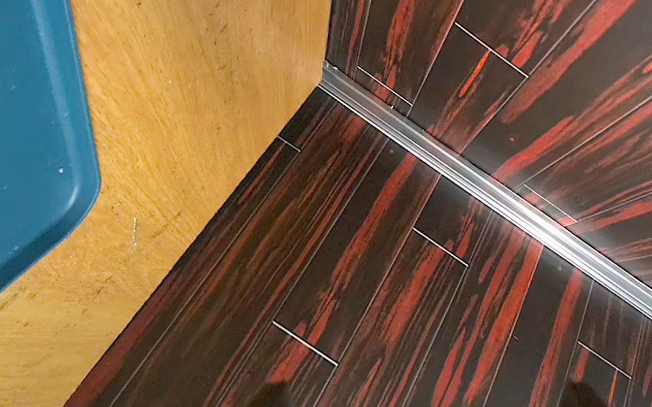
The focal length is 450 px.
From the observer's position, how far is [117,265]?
0.505 m

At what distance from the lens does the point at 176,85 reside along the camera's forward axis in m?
0.390

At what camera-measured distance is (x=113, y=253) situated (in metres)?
0.478

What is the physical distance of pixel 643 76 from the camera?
0.394m

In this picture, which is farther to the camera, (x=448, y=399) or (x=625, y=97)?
(x=448, y=399)

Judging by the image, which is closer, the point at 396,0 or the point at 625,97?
the point at 625,97

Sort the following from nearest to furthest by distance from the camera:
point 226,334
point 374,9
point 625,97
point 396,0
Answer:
point 625,97 < point 396,0 < point 374,9 < point 226,334

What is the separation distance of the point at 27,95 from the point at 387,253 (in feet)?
1.800

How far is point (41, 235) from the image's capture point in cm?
35.2

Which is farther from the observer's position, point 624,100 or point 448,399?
point 448,399

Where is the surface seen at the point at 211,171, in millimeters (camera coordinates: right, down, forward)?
(-128, -39, 568)

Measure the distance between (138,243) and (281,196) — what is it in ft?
0.831

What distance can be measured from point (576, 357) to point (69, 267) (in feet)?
2.386

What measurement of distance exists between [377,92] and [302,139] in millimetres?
144

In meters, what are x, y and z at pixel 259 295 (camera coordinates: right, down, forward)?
(-0.086, 0.121, 0.700)

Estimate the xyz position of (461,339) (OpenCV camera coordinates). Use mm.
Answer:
(221, 202, 716)

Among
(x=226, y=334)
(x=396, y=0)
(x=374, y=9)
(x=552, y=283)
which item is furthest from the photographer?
(x=552, y=283)

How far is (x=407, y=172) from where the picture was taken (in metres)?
0.768

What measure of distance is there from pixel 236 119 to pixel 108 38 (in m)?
0.243

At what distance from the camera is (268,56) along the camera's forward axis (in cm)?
49.9

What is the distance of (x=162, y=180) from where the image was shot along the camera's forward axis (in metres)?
0.472

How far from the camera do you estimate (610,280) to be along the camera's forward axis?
0.746 m

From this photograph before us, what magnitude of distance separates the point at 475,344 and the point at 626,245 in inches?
11.37
